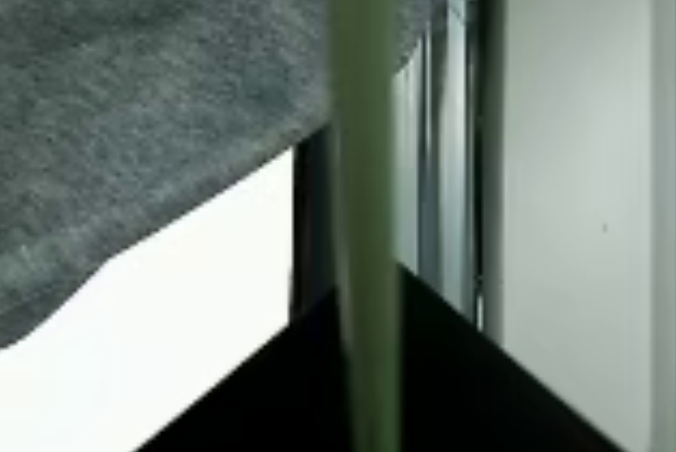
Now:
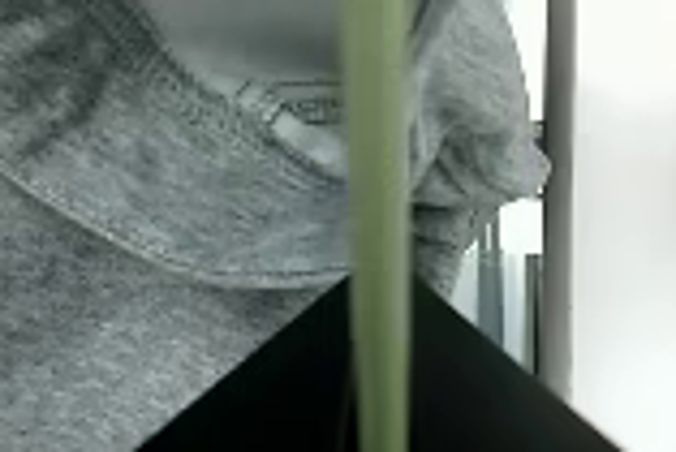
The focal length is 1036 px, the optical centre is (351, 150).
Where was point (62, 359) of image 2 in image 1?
[40, 64]
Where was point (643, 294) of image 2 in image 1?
[573, 49]
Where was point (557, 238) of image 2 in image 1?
out of view
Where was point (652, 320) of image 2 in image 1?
[581, 72]
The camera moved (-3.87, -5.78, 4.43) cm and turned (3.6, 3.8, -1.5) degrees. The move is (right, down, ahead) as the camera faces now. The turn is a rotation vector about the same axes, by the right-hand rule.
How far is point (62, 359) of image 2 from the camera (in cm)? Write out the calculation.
Same point in image 1: (40, 64)
Lens distortion: small
Without the rotation = (40, 64) rotated by (-3.6, -3.8, 1.5) degrees = (-34, 119)
Disparity in y = 119 - 359 = -240 px
Pixels from centre = 119 - 150 = -31 px
Depth = (focal length * move down - pixels from centre * move ahead) / disparity = (1036 * (-5.78) - (-31) * 4.43) / (-240) = (-5988.08 - (-137.33)) / (-240) = -5850.75 / (-240) = 24.4 cm
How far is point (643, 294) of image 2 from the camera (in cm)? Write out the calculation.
Same point in image 1: (573, 49)
Lens distortion: small
Without the rotation = (573, 49) rotated by (-3.6, -3.8, 1.5) degrees = (503, 120)
Disparity in y = 120 - 294 = -174 px
Pixels from centre = 120 - 150 = -30 px
Depth = (focal length * move down - pixels from centre * move ahead) / disparity = (1036 * (-5.78) - (-30) * 4.43) / (-174) = (-5988.08 - (-132.9)) / (-174) = -5855.18 / (-174) = 33.7 cm
